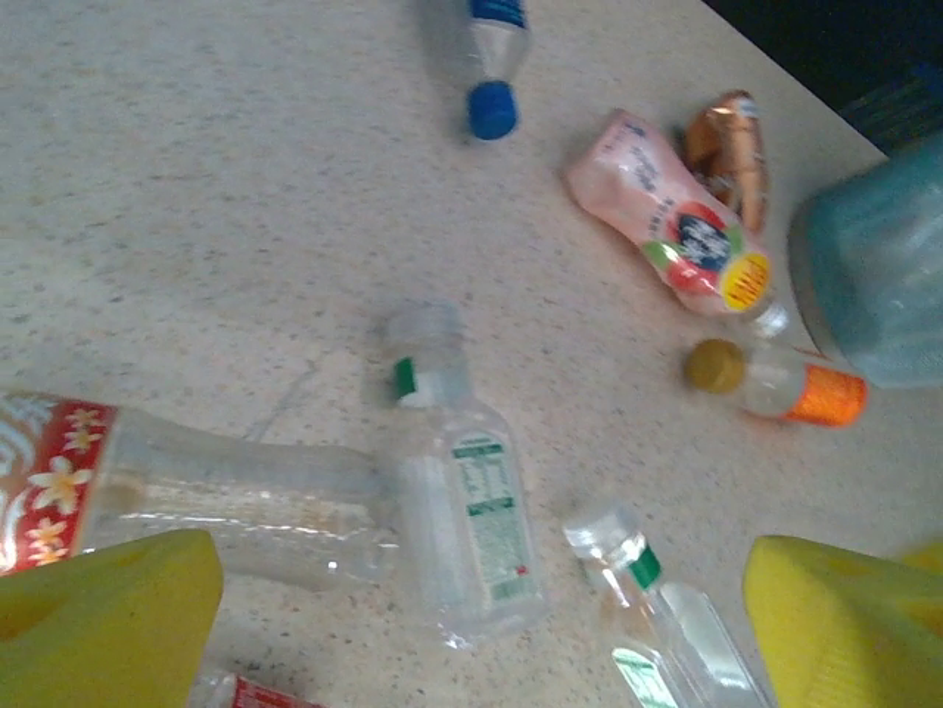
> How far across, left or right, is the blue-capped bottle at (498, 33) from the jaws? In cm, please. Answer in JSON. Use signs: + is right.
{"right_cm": 0.9}
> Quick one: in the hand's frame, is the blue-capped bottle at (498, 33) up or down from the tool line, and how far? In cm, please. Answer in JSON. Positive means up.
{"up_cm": 8.8}
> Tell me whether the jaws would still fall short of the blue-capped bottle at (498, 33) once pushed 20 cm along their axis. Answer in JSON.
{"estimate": true}
